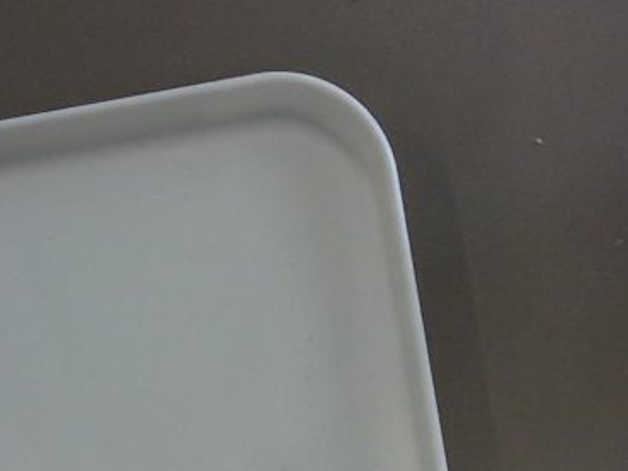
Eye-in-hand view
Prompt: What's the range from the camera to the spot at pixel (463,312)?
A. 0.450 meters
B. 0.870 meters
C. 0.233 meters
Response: C

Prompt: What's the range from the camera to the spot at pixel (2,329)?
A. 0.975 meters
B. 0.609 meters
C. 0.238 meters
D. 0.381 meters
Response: C

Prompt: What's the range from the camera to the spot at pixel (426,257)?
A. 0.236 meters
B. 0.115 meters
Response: A

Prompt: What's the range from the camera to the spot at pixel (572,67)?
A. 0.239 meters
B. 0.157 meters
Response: A

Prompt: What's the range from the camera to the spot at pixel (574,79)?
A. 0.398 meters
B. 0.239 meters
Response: B

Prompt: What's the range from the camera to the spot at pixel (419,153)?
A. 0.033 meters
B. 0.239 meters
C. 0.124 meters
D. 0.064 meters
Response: B

